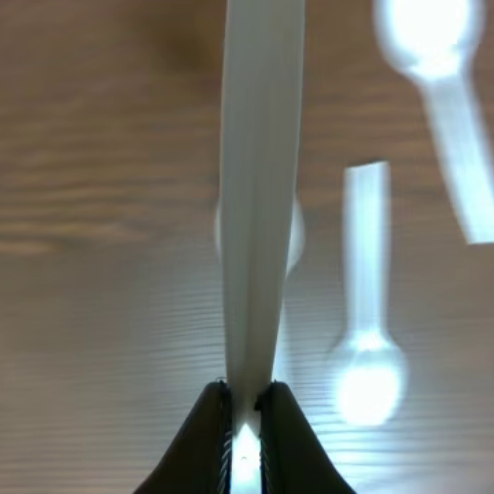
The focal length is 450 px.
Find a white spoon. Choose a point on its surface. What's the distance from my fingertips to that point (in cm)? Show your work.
Where the fingertips would meet: at (236, 405), depth ~ 9.5 cm
White spoon: at (367, 361), depth ~ 28.7 cm
Ahead = object depth - fingertip depth = 28.7 - 9.5 = 19.2 cm
Right of the fingertips ~ 8.3 cm
Down from the fingertips ~ 4.0 cm
Distance = sqrt(ahead**2 + right**2 + down**2) = sqrt(19.2**2 + 8.3**2 + 4.0**2) = 21.3 cm
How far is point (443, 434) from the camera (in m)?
0.297
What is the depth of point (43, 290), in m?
0.286
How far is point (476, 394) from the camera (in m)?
0.292
